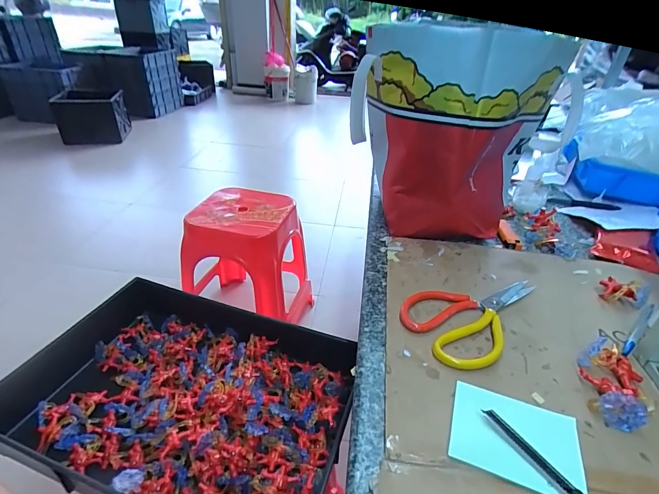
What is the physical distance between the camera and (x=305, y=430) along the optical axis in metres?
0.529

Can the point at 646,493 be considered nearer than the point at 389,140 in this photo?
Yes

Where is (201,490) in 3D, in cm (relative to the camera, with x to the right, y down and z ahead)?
(-15.7, 30.0, 44.8)

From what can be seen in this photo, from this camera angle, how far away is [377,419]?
323 millimetres

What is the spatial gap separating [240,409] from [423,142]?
45.7 cm

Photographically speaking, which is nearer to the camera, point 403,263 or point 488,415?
point 488,415

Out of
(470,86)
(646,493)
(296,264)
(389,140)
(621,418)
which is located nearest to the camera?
(646,493)

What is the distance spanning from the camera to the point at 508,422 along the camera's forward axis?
308 mm

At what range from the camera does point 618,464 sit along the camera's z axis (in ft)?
0.966

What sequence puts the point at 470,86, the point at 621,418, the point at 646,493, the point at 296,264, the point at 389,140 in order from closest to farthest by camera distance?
the point at 646,493, the point at 621,418, the point at 470,86, the point at 389,140, the point at 296,264

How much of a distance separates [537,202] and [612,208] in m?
0.183

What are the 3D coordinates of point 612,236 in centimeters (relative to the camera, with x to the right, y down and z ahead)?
(46.6, -1.7, 59.8)

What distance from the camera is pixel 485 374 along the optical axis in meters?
0.358

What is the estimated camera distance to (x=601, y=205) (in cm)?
73.1

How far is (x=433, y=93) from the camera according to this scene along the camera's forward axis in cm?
46.6

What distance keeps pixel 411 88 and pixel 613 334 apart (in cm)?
38.7

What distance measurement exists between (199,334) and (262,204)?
2.043 feet

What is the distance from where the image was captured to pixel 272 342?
64.7 cm

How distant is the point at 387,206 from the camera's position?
1.920ft

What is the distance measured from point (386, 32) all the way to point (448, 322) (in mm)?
398

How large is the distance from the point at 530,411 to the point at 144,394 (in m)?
0.536

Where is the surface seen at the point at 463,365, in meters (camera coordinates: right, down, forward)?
(0.134, 0.119, 0.364)

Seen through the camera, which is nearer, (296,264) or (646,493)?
(646,493)
